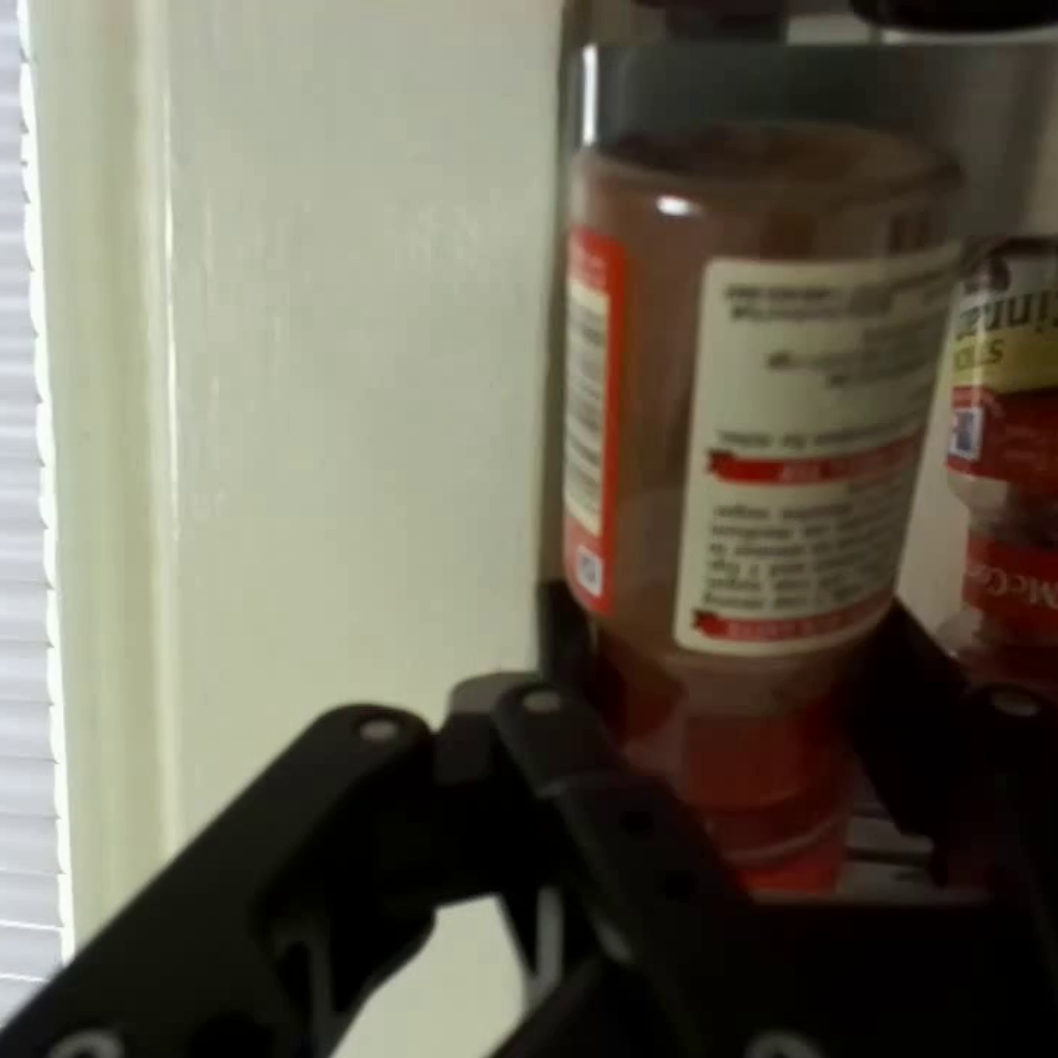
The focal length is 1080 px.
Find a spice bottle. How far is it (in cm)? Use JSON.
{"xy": [758, 252], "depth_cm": 11.5}
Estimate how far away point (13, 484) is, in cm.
35.5
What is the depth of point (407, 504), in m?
0.231
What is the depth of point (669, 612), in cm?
13.6
